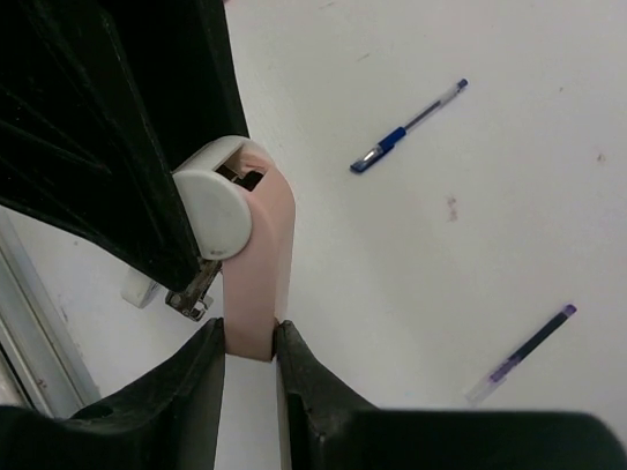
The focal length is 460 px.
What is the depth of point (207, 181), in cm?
11.4
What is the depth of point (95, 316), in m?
0.424
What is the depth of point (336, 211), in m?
0.443
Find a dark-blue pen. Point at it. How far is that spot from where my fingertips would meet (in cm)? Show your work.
Where the fingertips would meet: at (249, 329), depth: about 14.9 cm
Dark-blue pen: at (385, 147), depth: about 44.5 cm
Ahead = object depth - fingertip depth = 44.5 - 14.9 = 29.6 cm
Right of the fingertips: about 12.1 cm
Down from the fingertips: about -14.1 cm
Total distance = sqrt(ahead^2 + right^2 + down^2) = sqrt(29.6^2 + 12.1^2 + (-14.1)^2) = 34.9 cm
